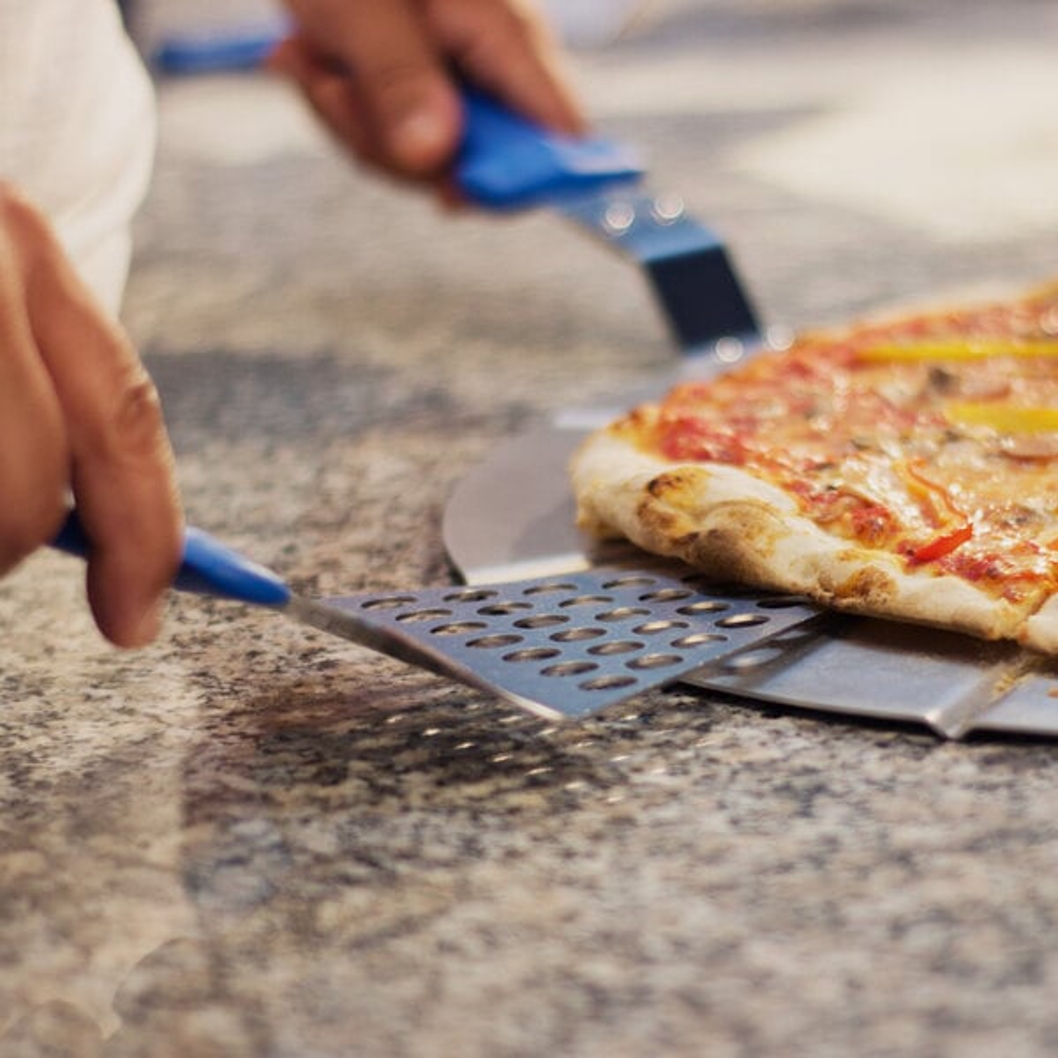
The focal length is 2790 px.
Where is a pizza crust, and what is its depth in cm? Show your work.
Position in the image: (769, 540)
Edges: (572, 469), (1055, 646)
Span in pixels = sqrt((1055 - 572)^2 + (646 - 469)^2) = 514 px
True span: about 14.7 cm
Distance = focal length * true span / span in pixels = 2790 * 14.7 / 514 = 79.8 cm
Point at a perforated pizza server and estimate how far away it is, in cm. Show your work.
Position in the image: (514, 623)
Edges: (59, 543), (810, 618)
Span in pixels = sqrt((810 - 59)^2 + (618 - 543)^2) = 755 px
True span: about 20.1 cm
Distance = focal length * true span / span in pixels = 2790 * 20.1 / 755 = 74.3 cm
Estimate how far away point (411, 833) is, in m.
0.699
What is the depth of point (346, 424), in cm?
105.4
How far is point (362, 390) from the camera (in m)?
1.099
